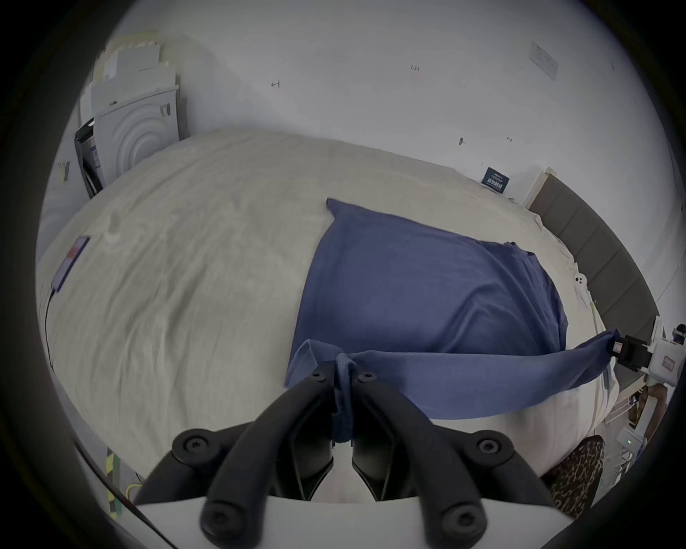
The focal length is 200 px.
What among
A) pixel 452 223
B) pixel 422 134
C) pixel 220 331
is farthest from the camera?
pixel 422 134

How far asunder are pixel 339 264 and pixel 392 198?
0.877 ft

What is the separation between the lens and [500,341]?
0.25 m

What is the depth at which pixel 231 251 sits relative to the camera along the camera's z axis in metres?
0.27

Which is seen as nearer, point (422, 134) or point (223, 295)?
point (223, 295)

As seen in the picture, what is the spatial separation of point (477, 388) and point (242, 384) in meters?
0.23

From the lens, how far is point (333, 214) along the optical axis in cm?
35.9

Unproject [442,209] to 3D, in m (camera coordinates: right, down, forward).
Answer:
(0.263, -0.174, 0.482)

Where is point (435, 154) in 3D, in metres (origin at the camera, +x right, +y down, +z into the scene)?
(0.477, -0.630, 0.866)

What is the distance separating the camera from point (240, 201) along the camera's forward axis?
0.35 m

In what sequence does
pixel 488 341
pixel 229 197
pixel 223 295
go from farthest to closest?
pixel 229 197
pixel 488 341
pixel 223 295

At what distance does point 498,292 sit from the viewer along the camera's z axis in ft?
1.05

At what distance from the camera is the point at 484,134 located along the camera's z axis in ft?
2.35

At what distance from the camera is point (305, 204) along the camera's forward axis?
372mm

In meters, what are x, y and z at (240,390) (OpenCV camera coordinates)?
(-0.103, 0.116, 0.164)

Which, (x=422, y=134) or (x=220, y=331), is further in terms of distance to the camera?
(x=422, y=134)

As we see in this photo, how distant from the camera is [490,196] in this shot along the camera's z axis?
0.72 meters

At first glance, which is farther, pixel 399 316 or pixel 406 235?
pixel 406 235

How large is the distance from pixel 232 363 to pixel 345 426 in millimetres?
151

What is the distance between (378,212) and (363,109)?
0.76 metres

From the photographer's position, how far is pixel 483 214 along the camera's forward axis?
21.48 inches

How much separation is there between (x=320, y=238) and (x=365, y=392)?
27.0cm

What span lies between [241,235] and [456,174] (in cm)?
99.2
